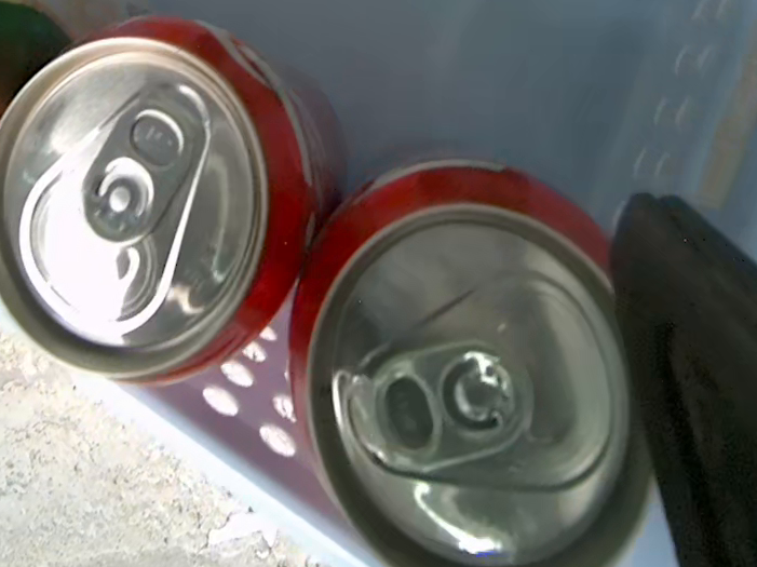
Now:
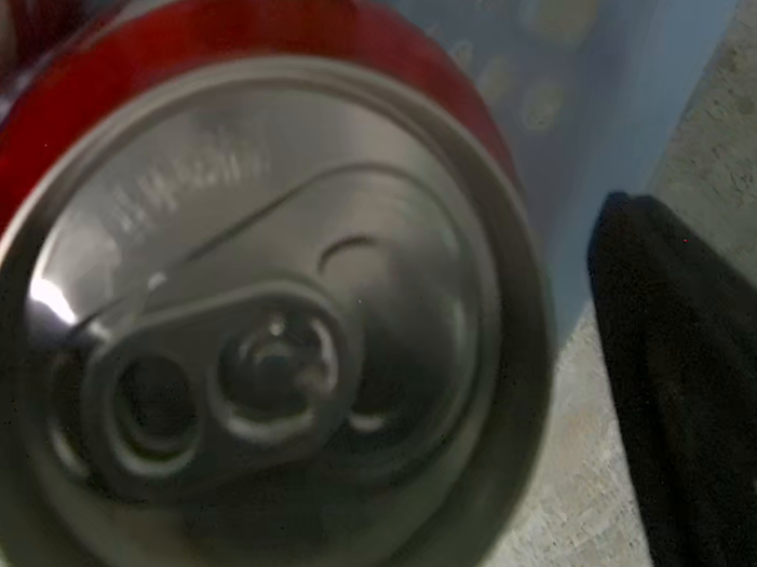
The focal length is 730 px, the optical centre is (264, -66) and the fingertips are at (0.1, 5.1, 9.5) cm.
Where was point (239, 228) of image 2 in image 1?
[446, 308]
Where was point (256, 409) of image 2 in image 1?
[469, 421]
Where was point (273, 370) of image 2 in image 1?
[477, 397]
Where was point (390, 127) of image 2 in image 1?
[531, 246]
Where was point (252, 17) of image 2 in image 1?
[441, 184]
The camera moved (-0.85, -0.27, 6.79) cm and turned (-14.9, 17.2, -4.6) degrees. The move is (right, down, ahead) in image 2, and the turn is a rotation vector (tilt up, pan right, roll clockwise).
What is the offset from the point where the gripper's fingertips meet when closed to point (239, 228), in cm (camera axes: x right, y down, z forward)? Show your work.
In image 1: (446, 308)
Lens distortion: small, but non-square pixels can throw off triangulation
Depth ≈ 7.7 cm
Right of the camera ≈ -0.3 cm
Down from the camera ≈ 2.9 cm
Offset = (right, down, depth) - fingertips = (-0.3, 2.9, 7.7) - (0.1, 5.1, 9.5) = (-0.4, -2.2, -1.8) cm
Between the fingers? no
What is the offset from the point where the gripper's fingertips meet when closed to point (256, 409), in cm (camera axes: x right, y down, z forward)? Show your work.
In image 1: (469, 421)
Lens distortion: small
Corrected for the turn = (469, 421) rotated by (14.9, -17.2, 4.6) degrees = (206, 177)
Disparity in y = 177 - 409 = -232 px
Pixels from centre = 177 - (-66) = 243 px
Depth = (focal length * move down - pixels from centre * move ahead) / disparity = (730 * (-0.27) - 243 * 6.79) / (-232) = (-197.1 - 1649.97) / (-232) = -1847.07 / (-232) = 8.0 cm
Right of the camera ≈ -0.1 cm
Down from the camera ≈ 4.9 cm
Offset = (right, down, depth) - fingertips = (-0.1, 4.9, 8.0) - (0.1, 5.1, 9.5) = (-0.2, -0.2, -1.5) cm
Between the fingers? yes
